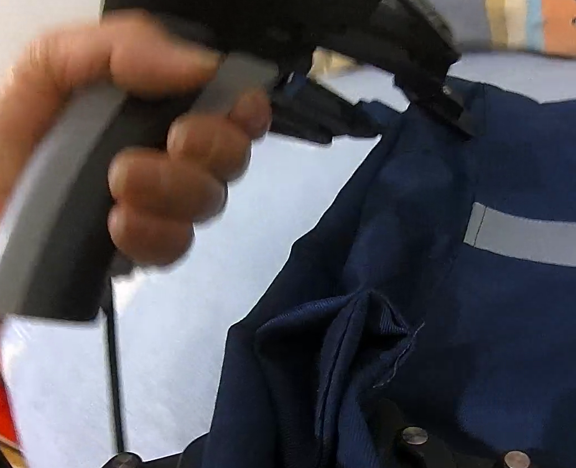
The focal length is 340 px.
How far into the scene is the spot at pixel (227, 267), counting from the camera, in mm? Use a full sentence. The spot at pixel (227, 267) is at a depth of 264 mm.
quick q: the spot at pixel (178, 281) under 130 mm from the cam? no
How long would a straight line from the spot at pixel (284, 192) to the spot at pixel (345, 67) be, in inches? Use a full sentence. In the real scene, the spot at pixel (284, 192) and the spot at pixel (345, 67) are separated by 15.9 in, point to point.
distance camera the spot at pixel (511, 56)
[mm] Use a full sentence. Measured from the camera, the spot at pixel (511, 56) is 406 mm away.
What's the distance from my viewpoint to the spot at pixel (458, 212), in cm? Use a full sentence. In this image, the depth of the spot at pixel (458, 212) is roughly 15.2 cm.
